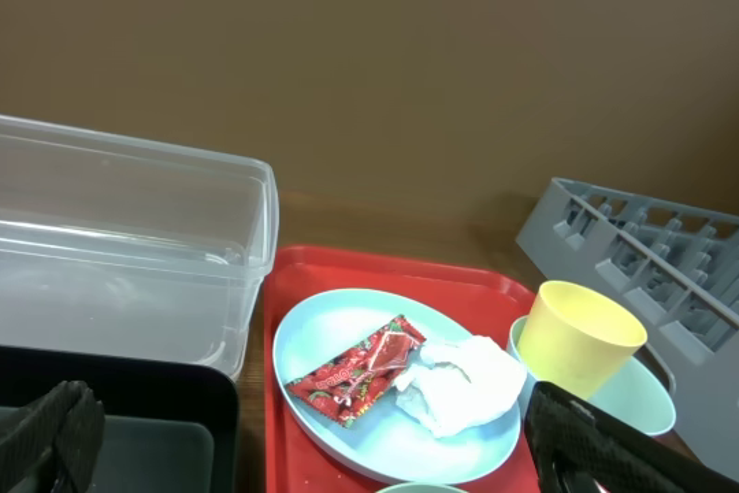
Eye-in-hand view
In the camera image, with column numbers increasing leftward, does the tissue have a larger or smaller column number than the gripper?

Smaller

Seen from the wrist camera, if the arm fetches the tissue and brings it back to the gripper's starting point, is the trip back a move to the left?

Yes

